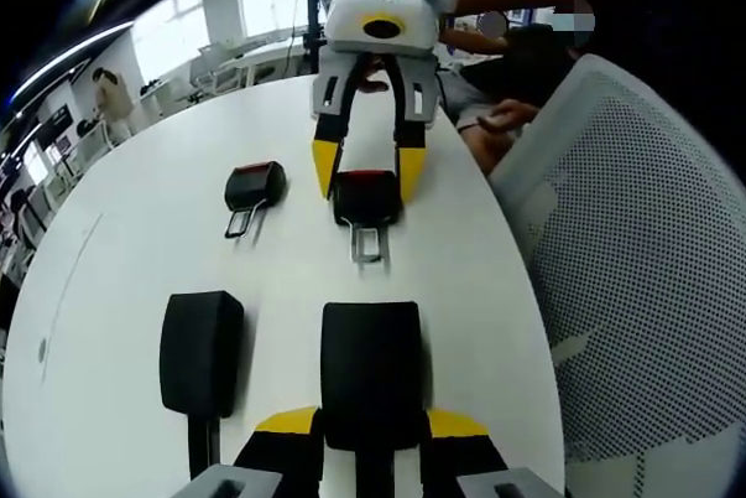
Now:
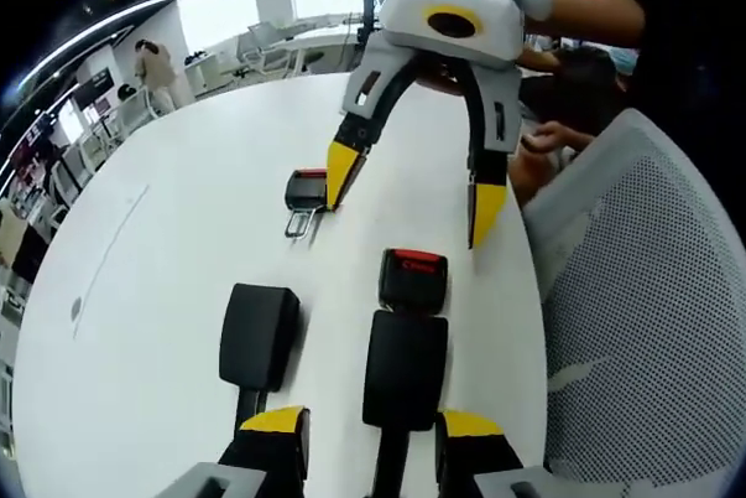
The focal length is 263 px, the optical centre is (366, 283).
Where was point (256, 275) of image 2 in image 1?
[196, 284]
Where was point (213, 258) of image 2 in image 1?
[157, 273]
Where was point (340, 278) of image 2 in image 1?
[287, 274]
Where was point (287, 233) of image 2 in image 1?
[228, 234]
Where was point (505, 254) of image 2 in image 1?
[474, 225]
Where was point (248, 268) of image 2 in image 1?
[190, 279]
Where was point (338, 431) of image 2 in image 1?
hidden
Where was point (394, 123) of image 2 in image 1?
hidden
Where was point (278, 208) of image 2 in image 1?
[220, 212]
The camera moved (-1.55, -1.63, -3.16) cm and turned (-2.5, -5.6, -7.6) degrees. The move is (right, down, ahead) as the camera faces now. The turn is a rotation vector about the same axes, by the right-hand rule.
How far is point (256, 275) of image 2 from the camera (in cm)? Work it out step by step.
Same point in image 1: (196, 284)
Lens distortion: too large to triangulate
Depth ≈ 22.4 cm
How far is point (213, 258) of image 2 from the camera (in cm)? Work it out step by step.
Same point in image 1: (157, 273)
Lens distortion: too large to triangulate
Depth ≈ 23.6 cm
